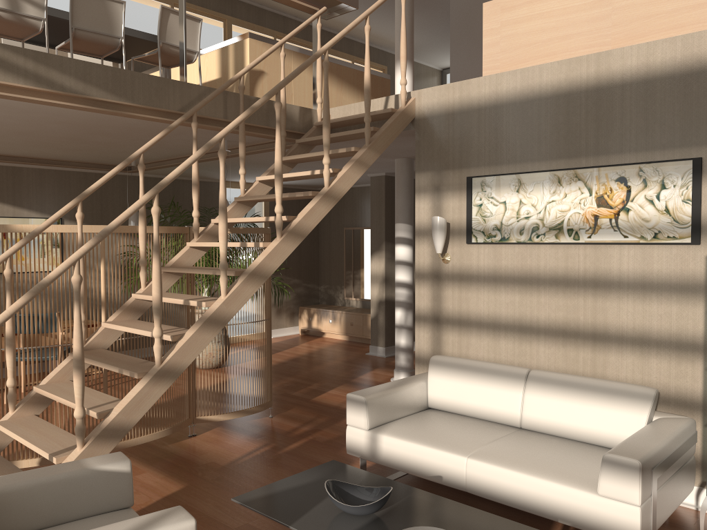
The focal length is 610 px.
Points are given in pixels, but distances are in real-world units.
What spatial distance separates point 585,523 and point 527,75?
2.80 meters

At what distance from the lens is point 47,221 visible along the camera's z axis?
3.69m

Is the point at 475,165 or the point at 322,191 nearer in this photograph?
the point at 322,191

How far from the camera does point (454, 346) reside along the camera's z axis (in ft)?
15.1

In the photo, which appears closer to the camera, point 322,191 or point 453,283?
point 322,191

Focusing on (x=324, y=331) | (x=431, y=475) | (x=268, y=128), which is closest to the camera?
(x=431, y=475)

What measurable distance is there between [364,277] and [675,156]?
21.0 feet

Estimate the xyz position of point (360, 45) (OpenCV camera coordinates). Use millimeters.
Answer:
(118, -3929, 10973)

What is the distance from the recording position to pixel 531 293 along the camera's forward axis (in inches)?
164

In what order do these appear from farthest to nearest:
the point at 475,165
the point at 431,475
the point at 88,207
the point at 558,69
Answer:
the point at 88,207, the point at 475,165, the point at 558,69, the point at 431,475

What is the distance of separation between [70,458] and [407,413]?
202 cm

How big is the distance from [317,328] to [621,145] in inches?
256

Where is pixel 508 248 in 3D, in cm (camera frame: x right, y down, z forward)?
(108, -12, 427)

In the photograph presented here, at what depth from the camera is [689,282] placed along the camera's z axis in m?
3.50

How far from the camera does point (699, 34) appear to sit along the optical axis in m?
3.43

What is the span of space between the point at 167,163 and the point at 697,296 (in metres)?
5.70

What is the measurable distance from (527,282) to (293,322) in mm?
6232

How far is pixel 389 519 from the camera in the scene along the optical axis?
272 centimetres

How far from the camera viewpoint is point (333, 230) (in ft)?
33.2

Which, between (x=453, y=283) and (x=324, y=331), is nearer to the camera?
(x=453, y=283)

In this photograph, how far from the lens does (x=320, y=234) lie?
1033 centimetres

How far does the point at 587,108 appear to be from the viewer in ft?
12.7

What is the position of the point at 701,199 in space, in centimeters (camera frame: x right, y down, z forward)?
(195, -37, 344)
